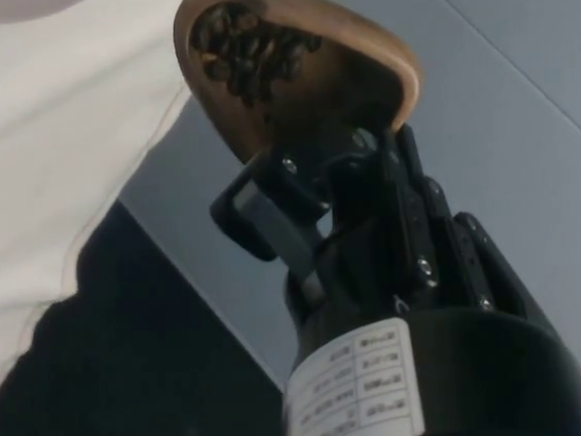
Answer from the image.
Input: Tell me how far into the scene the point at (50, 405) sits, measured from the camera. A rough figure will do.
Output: ~1.10 m
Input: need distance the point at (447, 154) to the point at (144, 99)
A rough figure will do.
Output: ~0.77 m
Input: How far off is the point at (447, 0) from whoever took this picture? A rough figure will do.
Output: ~1.12 m
